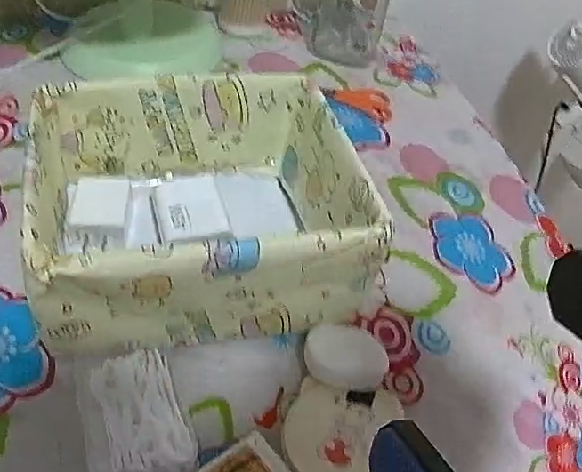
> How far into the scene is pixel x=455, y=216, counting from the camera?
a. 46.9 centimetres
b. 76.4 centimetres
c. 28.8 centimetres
a.
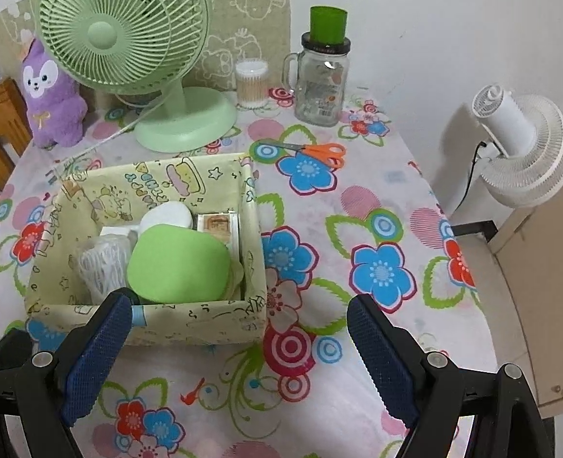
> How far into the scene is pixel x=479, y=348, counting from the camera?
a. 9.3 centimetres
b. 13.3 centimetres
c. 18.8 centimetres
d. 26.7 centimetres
d.
